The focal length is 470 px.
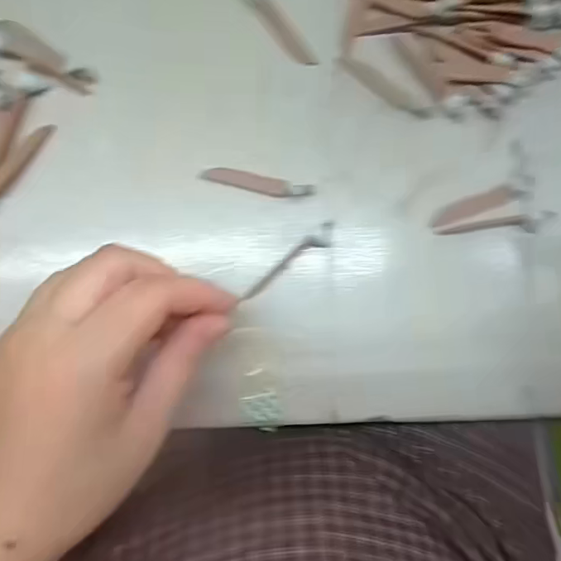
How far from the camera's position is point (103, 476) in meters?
0.171

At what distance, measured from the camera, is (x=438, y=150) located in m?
0.261

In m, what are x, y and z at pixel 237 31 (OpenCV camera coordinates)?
(-0.024, -0.138, 0.261)

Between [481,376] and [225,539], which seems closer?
[481,376]

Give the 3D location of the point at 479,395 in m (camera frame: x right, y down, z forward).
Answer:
(0.106, 0.061, 0.250)

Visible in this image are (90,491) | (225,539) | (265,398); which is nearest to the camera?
(90,491)

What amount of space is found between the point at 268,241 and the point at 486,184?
4.85 inches

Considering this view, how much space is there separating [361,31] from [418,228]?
11.5cm

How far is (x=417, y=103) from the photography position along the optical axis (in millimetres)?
259

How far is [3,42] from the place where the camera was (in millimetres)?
246

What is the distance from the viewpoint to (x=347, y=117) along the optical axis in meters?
0.256

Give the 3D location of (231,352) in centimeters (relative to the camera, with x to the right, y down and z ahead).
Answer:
(-2.6, 3.8, 24.4)

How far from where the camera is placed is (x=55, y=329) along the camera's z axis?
16.8 cm

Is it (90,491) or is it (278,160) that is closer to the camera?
(90,491)

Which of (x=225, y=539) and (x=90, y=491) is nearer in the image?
(x=90, y=491)

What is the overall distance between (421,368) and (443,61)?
0.168 m

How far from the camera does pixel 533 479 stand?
40.3 centimetres

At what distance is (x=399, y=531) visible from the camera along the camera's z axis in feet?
1.038

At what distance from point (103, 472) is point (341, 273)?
0.146 m

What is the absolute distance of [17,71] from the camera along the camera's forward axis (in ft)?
0.805

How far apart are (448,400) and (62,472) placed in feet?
0.612

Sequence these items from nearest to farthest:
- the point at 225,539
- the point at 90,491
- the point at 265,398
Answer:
1. the point at 90,491
2. the point at 265,398
3. the point at 225,539

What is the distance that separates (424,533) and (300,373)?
172 millimetres
